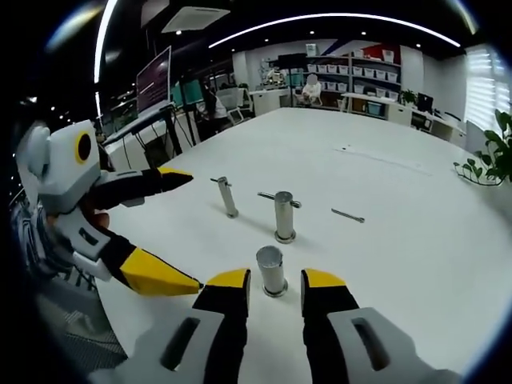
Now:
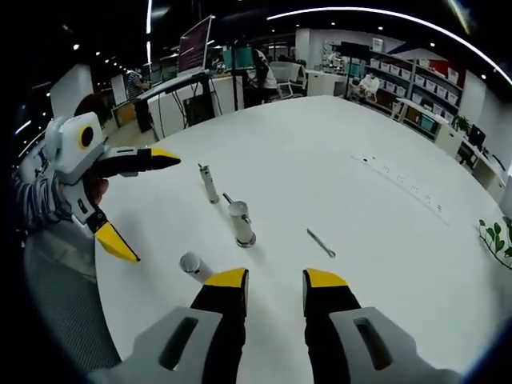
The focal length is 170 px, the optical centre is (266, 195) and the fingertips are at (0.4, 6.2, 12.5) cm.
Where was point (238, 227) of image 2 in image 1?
[281, 221]
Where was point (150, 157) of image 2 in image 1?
[159, 175]
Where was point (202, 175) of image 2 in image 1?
[221, 187]
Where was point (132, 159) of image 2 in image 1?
[138, 180]
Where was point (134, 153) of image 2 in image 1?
[138, 174]
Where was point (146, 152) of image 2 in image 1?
[151, 172]
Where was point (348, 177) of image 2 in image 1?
[338, 164]
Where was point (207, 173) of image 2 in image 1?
[226, 184]
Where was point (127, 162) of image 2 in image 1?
[132, 184]
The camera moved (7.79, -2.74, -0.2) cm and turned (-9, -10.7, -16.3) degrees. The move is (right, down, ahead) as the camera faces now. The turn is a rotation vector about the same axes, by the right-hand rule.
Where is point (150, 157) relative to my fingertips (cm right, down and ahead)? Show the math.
In image 1: (159, 175)
Lens distortion: too large to triangulate
Depth by eye ≈ 18.7 cm
Right of the camera ≈ -15.9 cm
Down from the camera ≈ -5.3 cm
Offset = (right, down, depth) − fingertips = (-15.9, -5.3, 18.7) − (0.4, 6.2, 12.5) = (-16.3, -11.5, 6.2) cm
Between the fingers? no
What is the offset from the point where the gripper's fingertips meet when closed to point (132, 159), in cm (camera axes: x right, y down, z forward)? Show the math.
In image 1: (138, 180)
Lens distortion: too large to triangulate
Depth by eye ≈ 17.2 cm
Right of the camera ≈ -18.1 cm
Down from the camera ≈ -4.9 cm
Offset = (right, down, depth) − fingertips = (-18.1, -4.9, 17.2) − (0.4, 6.2, 12.5) = (-18.5, -11.1, 4.7) cm
Between the fingers? no
